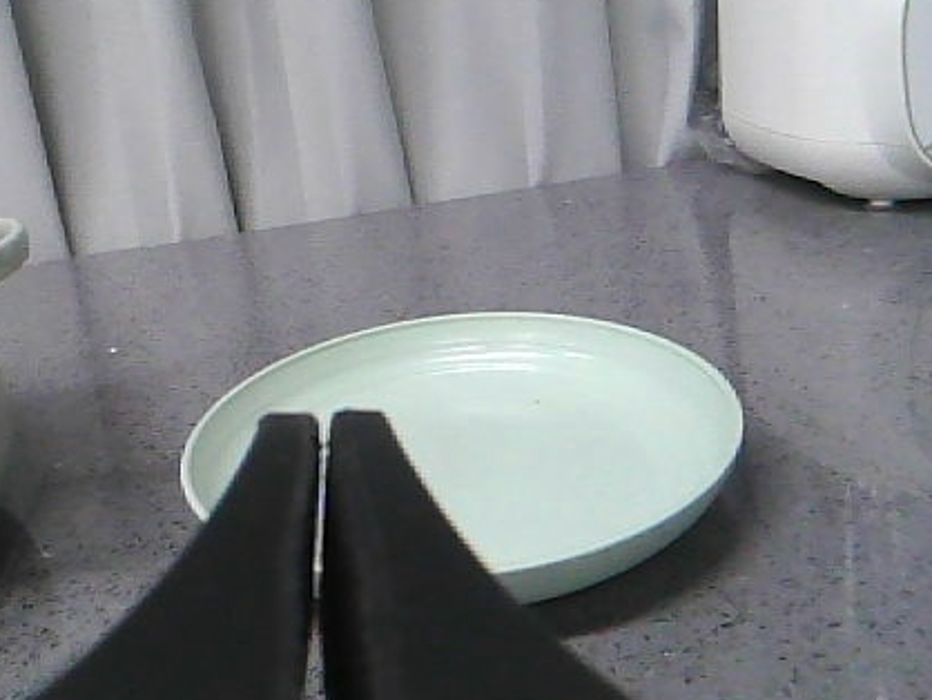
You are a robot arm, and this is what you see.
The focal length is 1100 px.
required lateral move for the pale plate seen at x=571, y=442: right
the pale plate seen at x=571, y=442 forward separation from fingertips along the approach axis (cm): 25.4
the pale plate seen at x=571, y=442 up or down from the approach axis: down
